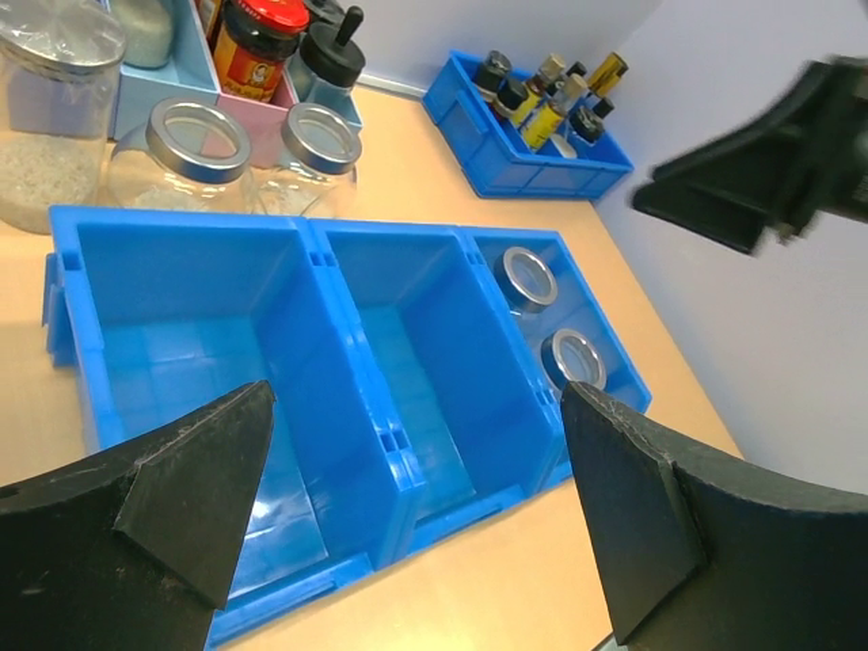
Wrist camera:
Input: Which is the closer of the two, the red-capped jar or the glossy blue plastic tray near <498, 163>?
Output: The red-capped jar
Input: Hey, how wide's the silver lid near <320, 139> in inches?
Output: Approx. 2.5 inches
